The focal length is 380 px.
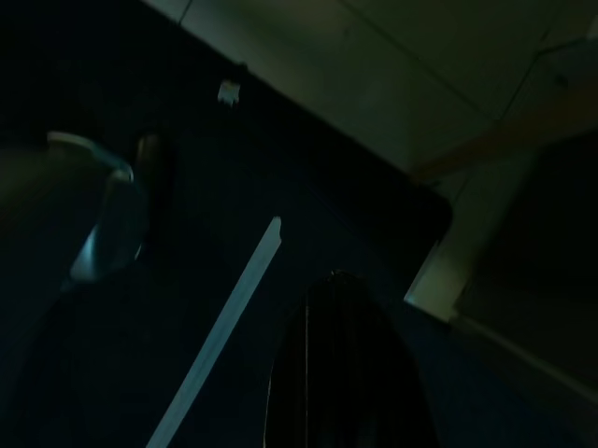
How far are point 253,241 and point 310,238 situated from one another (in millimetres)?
97

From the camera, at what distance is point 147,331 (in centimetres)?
59.8

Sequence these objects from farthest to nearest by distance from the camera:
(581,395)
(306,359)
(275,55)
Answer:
1. (275,55)
2. (581,395)
3. (306,359)

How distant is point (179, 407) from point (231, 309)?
18.6 cm

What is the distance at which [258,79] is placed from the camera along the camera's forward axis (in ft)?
2.019

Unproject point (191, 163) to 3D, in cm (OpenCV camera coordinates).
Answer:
(-16.8, -8.6, 59.3)

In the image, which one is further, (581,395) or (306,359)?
(581,395)

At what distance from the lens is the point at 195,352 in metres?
0.626

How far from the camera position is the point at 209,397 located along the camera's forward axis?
2.090 ft

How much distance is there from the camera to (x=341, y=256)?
656 millimetres

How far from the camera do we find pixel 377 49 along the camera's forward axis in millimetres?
659

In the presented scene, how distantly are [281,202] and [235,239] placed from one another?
3.85 inches

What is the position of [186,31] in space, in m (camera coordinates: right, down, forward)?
(-0.175, -0.294, 0.591)

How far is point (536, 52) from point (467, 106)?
0.498 ft

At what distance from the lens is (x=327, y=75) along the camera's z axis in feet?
2.099

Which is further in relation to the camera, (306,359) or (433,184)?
(433,184)

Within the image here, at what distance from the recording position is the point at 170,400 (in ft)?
2.055

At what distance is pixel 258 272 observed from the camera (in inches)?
25.15

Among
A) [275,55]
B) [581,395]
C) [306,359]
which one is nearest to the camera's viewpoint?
[306,359]

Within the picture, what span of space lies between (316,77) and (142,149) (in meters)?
0.305

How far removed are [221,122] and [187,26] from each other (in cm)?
16.0

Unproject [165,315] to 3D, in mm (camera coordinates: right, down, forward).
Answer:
(-211, 154, 602)

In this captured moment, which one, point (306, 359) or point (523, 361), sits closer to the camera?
point (306, 359)
